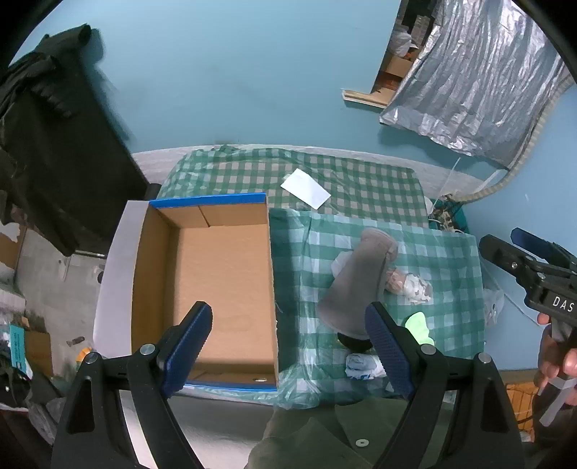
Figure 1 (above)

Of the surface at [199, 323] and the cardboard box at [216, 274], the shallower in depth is the surface at [199, 323].
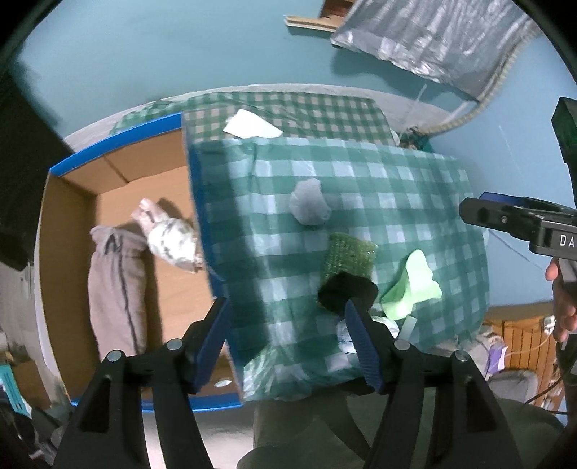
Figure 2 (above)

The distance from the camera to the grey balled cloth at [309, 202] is 11 in.
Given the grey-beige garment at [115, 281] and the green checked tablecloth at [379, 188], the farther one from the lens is the green checked tablecloth.
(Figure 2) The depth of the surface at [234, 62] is 23 in.
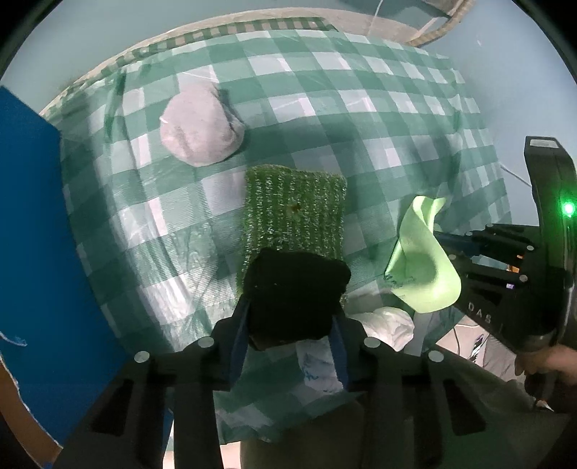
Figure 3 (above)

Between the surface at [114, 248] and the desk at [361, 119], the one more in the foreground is the surface at [114, 248].
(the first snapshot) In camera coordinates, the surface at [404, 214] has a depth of 36 in.
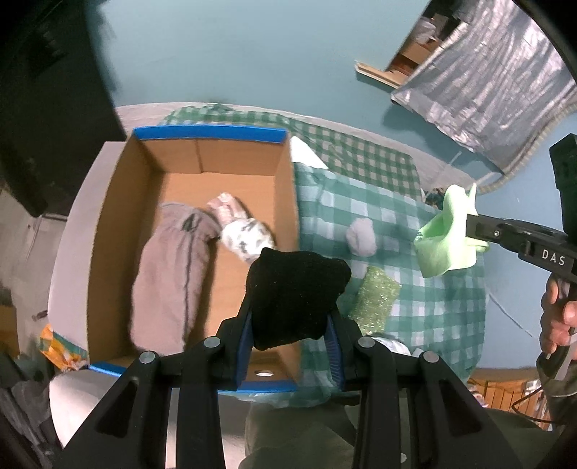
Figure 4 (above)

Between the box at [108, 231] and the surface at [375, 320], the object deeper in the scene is the surface at [375, 320].
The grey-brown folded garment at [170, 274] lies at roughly 10 in from the camera.
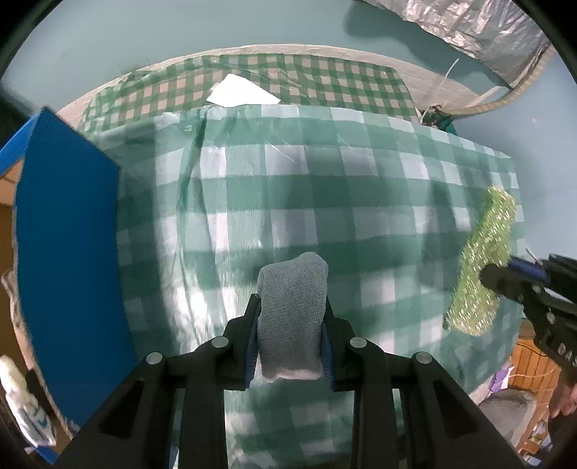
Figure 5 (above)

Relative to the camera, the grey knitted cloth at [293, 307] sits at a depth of 4 in.
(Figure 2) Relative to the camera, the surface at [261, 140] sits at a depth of 13 in.
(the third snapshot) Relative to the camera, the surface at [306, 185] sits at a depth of 6 in.
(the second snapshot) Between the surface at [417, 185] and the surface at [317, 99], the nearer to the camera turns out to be the surface at [417, 185].
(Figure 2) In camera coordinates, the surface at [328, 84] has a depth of 30 in.
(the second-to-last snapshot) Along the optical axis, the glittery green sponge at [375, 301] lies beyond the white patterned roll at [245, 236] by 2 in.
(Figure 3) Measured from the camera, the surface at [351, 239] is 7 in away.
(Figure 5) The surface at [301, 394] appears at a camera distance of 7 in.
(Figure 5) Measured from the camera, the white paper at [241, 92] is 20 in away.
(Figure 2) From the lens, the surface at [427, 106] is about 35 in away.
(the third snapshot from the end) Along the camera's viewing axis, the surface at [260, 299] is 4 in out.
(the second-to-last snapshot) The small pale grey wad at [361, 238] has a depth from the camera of 13 in.
